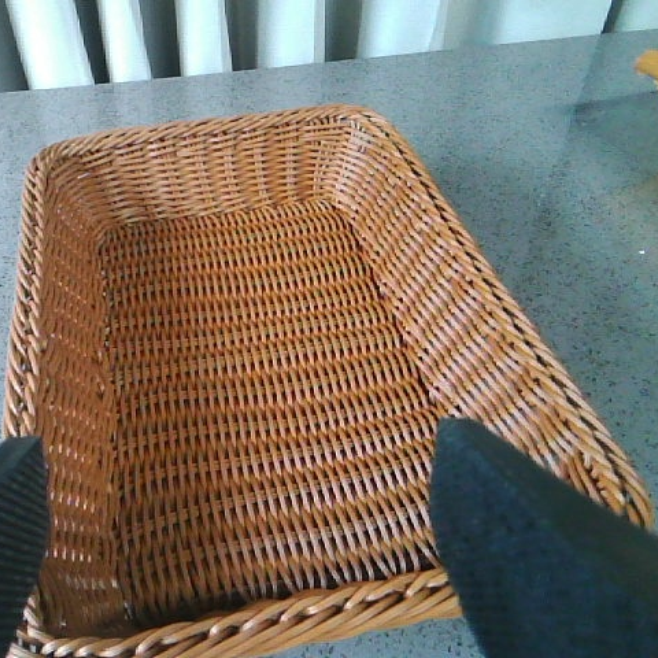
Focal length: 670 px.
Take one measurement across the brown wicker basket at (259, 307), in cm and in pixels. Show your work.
Physical span ≈ 23.8 cm
Edge pixels: (5, 412), (549, 351)
Span in pixels = √((549 − 5)² + (412 − 351)²) = 547 px
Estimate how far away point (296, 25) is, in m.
0.65
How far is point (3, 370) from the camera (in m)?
0.39
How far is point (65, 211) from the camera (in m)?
0.43
